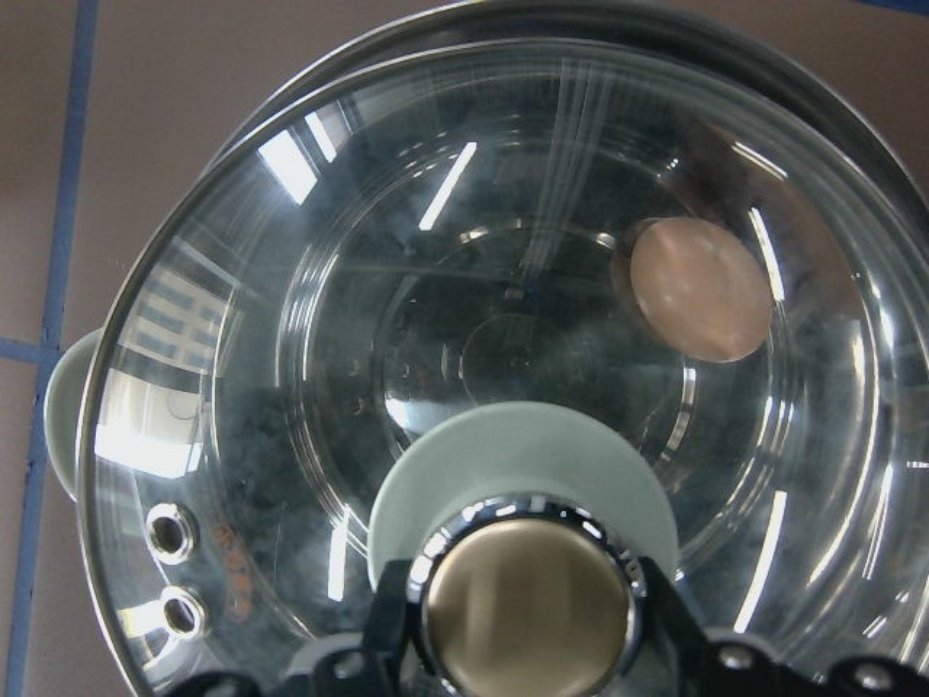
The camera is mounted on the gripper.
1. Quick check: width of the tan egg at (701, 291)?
2.3 inches wide.
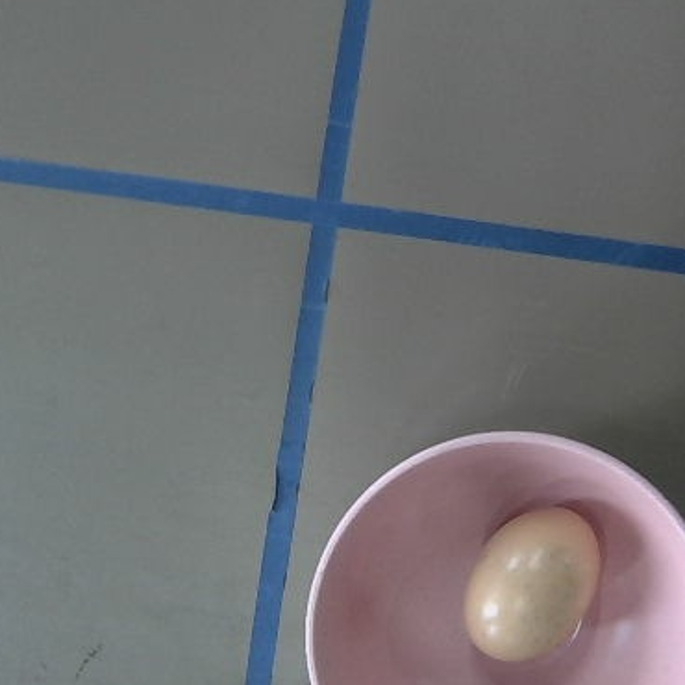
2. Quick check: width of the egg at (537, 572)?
1.6 inches wide.
